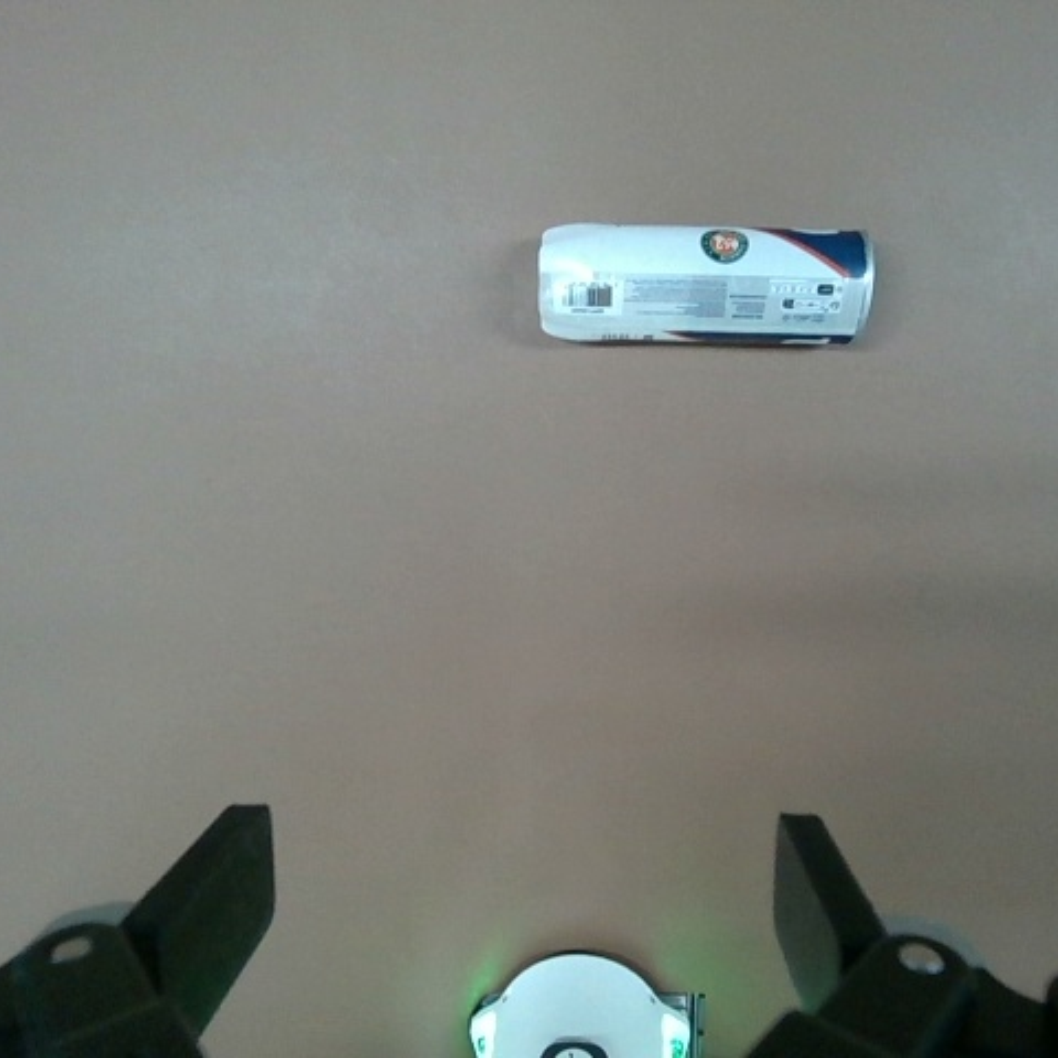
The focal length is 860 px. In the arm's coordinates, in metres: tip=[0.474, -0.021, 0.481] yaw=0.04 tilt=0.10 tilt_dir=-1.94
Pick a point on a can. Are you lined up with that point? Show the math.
Can: at (728, 285)
Spot straight below the gripper: (590, 507)
Gap right in the picture ≈ 0.091 m
Gap up in the picture ≈ 0.151 m
Picture right, in the arm's axes = (cos(yaw), sin(yaw)) = (cos(0.04), sin(0.04)) = (0.999, 0.040)
Picture up, in the arm's axes = (-sin(yaw), cos(yaw)) = (-0.040, 0.999)
Move = gap right × picture right + gap up × picture up = 0.091 × (0.999, 0.040) + 0.151 × (-0.040, 0.999) = (0.085, 0.154) m
Target = tip + move = (0.474, -0.021) + (0.085, 0.154) = (0.559, 0.133) m
Length of the move = √(0.085² + 0.154²) = 0.176 m
Lined up (within 0.02 m)? 0.176 ≥ 0.02, so no
